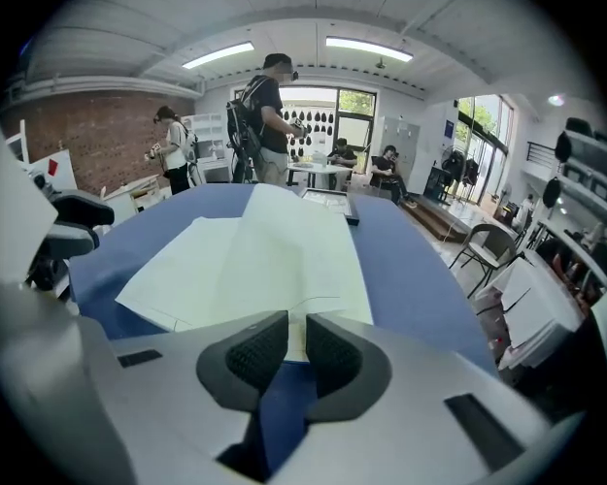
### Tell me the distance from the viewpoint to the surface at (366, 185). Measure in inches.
135in

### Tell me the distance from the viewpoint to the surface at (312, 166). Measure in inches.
57in

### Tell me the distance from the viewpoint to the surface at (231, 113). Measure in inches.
29in

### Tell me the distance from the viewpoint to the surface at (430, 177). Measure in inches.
122in

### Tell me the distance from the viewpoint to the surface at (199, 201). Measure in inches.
15in

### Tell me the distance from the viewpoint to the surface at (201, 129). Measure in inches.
102in

